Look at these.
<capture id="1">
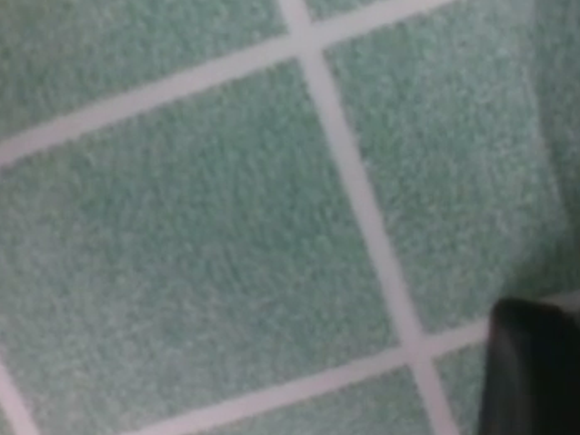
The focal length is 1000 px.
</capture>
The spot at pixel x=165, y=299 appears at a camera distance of 10.5cm.
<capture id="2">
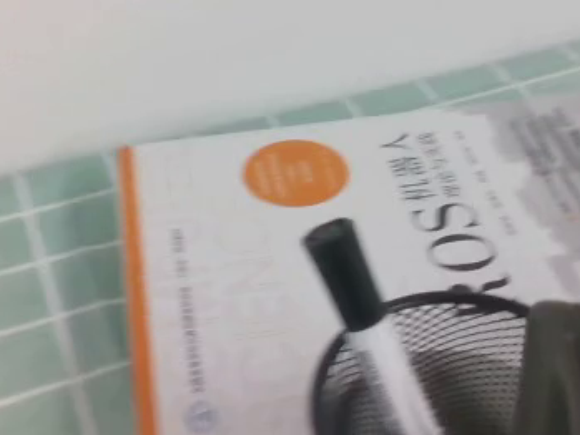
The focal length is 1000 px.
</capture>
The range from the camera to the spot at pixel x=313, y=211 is 44.7cm.
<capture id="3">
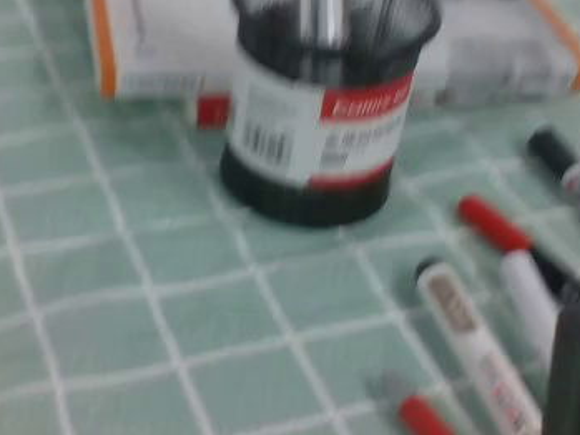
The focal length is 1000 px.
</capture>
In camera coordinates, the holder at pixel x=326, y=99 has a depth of 41.4cm.
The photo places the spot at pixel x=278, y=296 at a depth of 42.7cm.
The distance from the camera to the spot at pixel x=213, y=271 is 43.4cm.
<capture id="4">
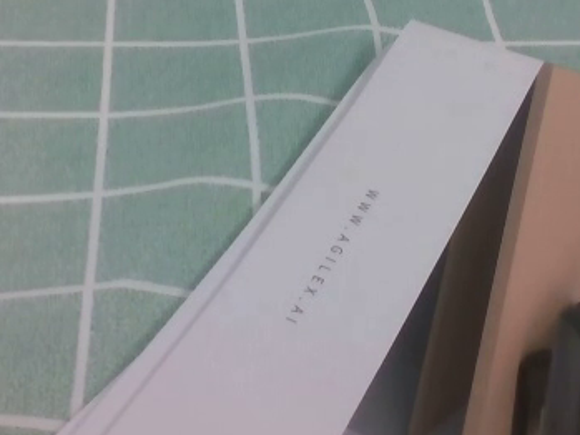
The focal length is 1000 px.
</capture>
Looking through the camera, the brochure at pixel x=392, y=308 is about 26.5cm away.
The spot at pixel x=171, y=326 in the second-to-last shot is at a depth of 40.6cm.
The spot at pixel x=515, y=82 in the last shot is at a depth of 33.6cm.
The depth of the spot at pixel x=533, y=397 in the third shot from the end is 10.9cm.
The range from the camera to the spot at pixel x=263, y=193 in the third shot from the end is 45.7cm.
